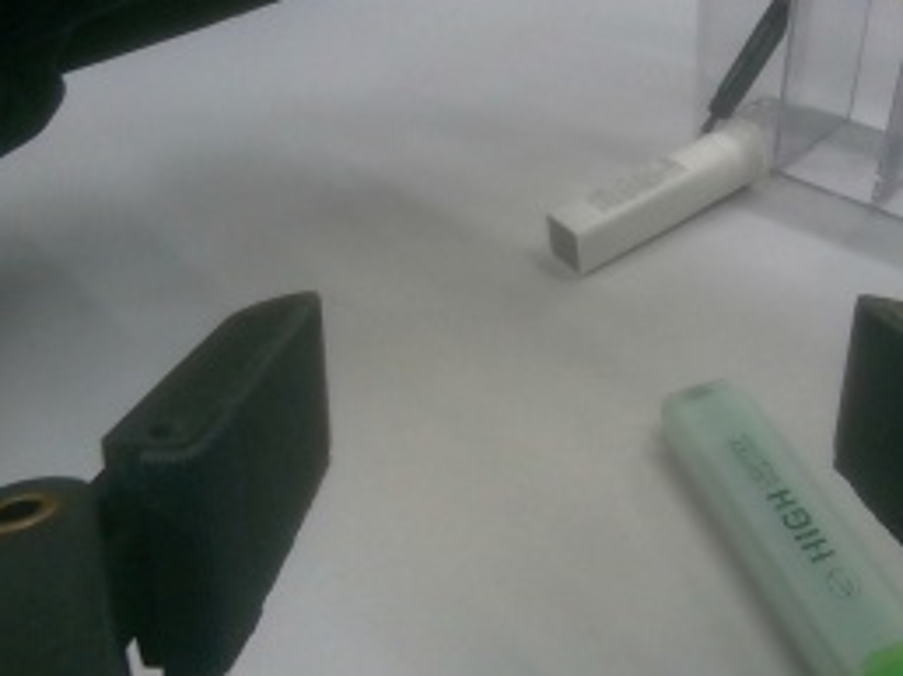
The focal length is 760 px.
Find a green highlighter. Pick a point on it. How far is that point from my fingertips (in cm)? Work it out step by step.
Where the fingertips would meet: at (573, 331), depth ≈ 11.2 cm
Green highlighter: at (876, 663), depth ≈ 14.4 cm
Forward = object depth - fingertip depth = 14.4 - 11.2 = 3.2 cm
Right of the fingertips ≈ 6.0 cm
Down from the fingertips ≈ 6.5 cm
Distance = √(forward² + right² + down²) = √(3.2² + 6.0² + 6.5²) = 9.4 cm
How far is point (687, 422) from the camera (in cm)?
19.5
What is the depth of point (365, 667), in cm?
16.8
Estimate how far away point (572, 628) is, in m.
0.17
